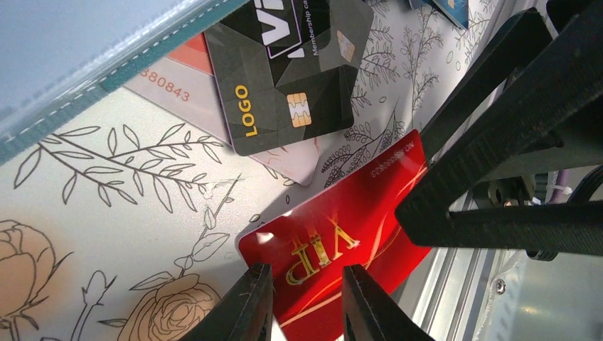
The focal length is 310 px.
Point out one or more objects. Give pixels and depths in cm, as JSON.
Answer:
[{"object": "red VIP credit card", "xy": [342, 245], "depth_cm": 10.9}, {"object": "black LOGO card", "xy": [291, 85], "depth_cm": 10.3}]

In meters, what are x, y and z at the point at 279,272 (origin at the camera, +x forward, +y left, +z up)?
(0.100, 0.007, -0.033)

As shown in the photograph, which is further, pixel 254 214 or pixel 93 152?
pixel 254 214

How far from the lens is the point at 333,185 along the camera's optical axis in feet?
0.354

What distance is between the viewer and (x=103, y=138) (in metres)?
0.072

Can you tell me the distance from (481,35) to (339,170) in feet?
0.561

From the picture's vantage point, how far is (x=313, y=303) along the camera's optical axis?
105 millimetres

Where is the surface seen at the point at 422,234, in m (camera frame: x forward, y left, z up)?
(0.096, -0.037, -0.020)

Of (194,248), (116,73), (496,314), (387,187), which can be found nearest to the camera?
(116,73)

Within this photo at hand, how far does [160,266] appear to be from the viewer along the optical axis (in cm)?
7.9

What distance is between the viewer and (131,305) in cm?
7.5

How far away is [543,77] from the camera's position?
0.065 meters

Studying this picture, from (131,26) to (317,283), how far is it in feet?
0.295

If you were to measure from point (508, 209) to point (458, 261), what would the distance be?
10.7 centimetres

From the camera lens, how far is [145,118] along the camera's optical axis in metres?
0.077

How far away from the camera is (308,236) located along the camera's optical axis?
10.4 cm

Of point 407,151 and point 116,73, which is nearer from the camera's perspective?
point 116,73
